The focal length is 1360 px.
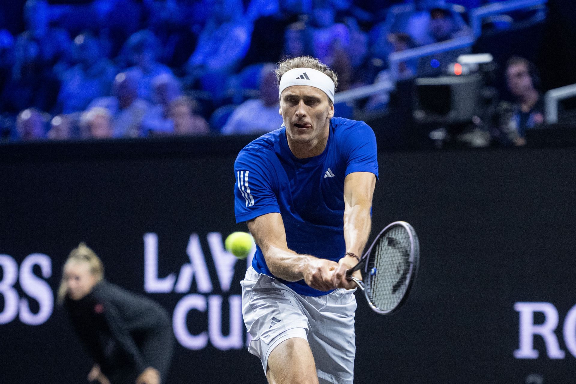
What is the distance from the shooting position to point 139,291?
920cm

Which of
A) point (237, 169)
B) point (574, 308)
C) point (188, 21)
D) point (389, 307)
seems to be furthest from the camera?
point (188, 21)

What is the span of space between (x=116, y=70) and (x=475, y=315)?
26.4 feet

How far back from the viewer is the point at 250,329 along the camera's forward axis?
6.32m

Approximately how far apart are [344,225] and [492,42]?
5594mm

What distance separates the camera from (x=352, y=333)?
677 cm

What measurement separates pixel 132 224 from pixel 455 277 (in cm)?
221

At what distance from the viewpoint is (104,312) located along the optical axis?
9.37 meters

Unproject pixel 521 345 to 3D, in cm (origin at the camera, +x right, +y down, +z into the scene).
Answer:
(146, 96, 851)

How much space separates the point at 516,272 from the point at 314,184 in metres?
2.64

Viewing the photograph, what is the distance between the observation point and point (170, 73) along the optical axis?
1477 centimetres

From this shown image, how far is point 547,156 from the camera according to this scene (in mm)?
8445

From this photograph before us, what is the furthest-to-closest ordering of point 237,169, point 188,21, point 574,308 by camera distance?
point 188,21
point 574,308
point 237,169

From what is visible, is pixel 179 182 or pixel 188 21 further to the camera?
pixel 188 21

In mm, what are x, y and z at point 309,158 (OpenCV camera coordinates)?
(101, -157, 6312)

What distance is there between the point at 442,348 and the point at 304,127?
10.2ft

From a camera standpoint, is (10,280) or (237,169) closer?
(237,169)

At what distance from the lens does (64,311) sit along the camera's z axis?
30.6 feet

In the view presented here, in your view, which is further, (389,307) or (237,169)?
(237,169)

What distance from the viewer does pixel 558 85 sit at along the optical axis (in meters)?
10.7

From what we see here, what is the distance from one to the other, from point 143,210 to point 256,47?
5.38 meters

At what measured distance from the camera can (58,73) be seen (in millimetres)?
16312

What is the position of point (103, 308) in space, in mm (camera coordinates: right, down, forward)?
(-1271, 801, 9383)
